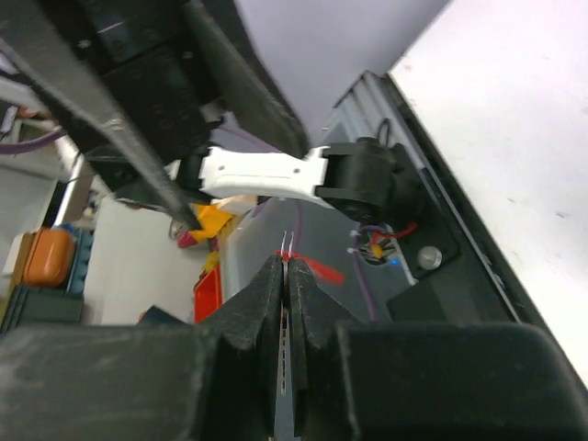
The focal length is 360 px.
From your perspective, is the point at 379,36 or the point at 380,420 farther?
the point at 379,36

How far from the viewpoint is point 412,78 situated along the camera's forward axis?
55.8 cm

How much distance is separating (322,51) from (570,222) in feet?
1.469

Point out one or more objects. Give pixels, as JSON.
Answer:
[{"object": "red key", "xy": [316, 269]}]

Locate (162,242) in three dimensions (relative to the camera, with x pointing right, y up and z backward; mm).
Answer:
(-960, -169, -2670)

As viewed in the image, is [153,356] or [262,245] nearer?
[153,356]

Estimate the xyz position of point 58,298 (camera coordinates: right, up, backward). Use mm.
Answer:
(-1277, -431, -1955)

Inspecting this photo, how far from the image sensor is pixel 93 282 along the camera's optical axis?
7.283 feet

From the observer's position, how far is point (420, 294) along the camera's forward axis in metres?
0.443

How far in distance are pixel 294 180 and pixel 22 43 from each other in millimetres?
321

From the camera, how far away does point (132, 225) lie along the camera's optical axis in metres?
2.624

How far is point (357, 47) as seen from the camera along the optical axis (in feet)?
2.016

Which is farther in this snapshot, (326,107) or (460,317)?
(326,107)

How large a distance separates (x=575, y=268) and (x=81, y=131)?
1.291 ft

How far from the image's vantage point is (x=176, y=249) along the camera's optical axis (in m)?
2.700

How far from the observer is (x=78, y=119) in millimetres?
157

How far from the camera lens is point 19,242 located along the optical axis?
2.148 m

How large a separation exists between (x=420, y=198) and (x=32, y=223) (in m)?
2.836
